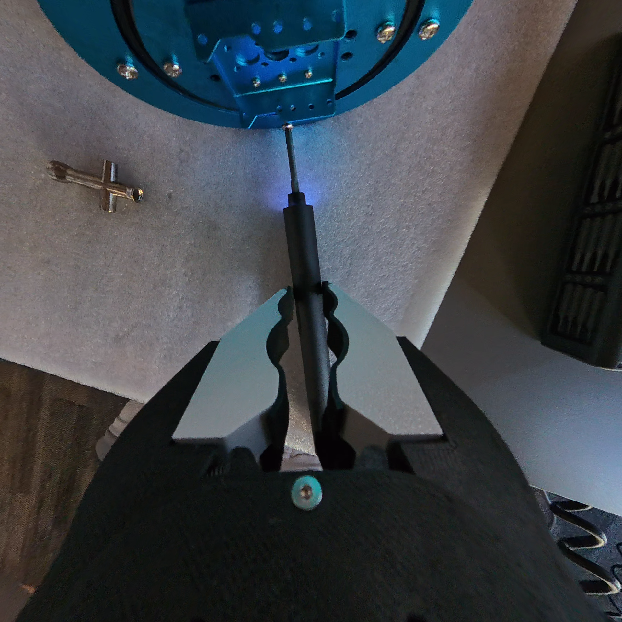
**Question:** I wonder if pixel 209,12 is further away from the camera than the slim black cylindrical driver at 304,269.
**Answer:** nope

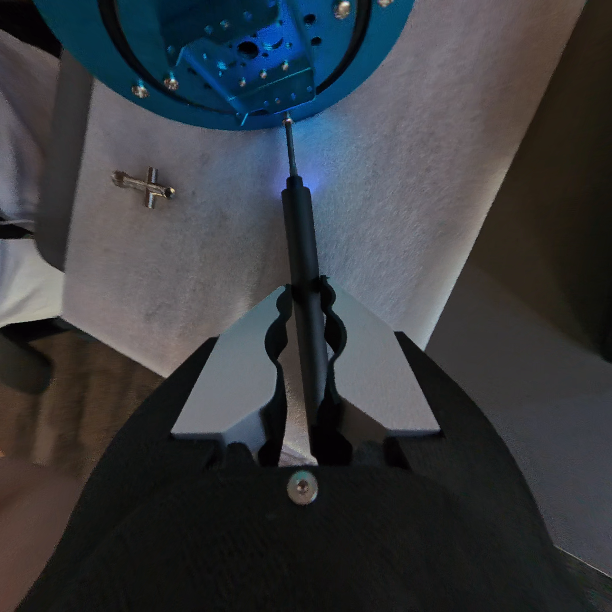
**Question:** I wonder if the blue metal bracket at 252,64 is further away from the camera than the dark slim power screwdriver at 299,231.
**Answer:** nope

